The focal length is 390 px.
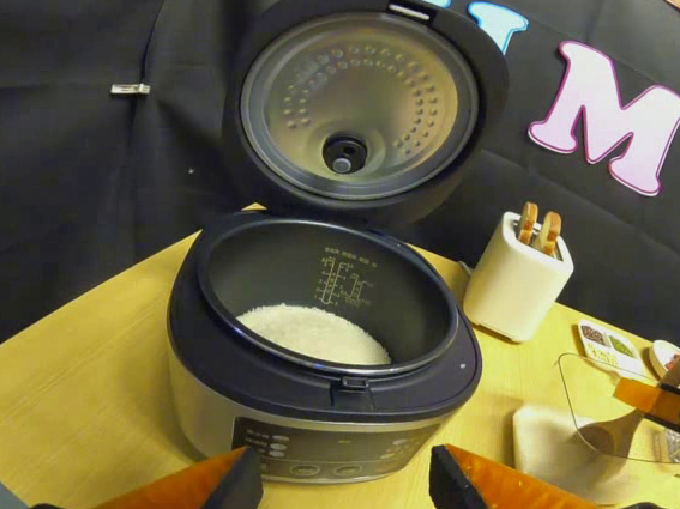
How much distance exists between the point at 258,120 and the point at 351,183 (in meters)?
0.114

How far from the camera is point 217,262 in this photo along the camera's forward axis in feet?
0.957

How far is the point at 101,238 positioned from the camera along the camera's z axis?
32.78 inches

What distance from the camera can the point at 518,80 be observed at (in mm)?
677

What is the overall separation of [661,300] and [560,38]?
76.1 cm

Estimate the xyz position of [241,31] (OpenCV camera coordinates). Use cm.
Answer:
(-23.0, -60.0, 73.9)

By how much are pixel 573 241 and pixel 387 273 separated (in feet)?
2.054

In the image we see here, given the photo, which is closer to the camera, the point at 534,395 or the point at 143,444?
the point at 143,444

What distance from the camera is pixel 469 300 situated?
0.586 m

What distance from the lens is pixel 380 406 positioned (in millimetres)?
199

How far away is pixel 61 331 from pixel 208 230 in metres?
0.230

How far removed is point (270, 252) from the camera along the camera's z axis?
364mm

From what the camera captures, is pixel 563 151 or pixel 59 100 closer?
pixel 59 100

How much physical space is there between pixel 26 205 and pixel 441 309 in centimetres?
79.8

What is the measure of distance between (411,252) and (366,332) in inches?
4.27

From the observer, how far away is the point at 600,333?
2.096 feet

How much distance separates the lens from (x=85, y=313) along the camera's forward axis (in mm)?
377

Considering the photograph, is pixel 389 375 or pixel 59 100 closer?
pixel 389 375

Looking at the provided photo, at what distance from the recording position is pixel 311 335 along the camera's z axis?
1.201 ft

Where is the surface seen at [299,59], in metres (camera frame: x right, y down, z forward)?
(-0.033, -0.182, 0.276)

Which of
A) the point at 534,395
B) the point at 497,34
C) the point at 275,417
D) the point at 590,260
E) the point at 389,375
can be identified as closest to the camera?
the point at 275,417

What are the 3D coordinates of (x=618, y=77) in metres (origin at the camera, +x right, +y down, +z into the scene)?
(0.605, -0.461, 0.591)

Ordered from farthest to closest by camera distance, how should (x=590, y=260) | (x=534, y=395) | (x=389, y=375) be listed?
(x=590, y=260) > (x=534, y=395) > (x=389, y=375)
